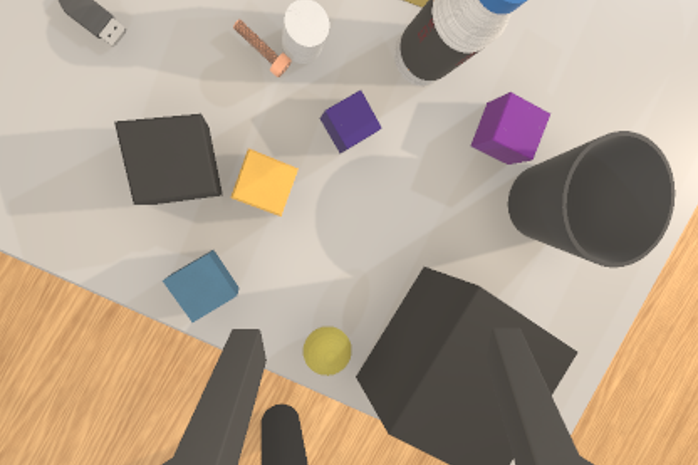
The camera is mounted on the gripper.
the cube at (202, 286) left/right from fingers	4.4 in left
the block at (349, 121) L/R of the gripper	Left
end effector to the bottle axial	7.1 in
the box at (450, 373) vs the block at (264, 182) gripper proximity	The box
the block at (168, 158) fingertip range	8.0 in
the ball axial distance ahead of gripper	5.3 in
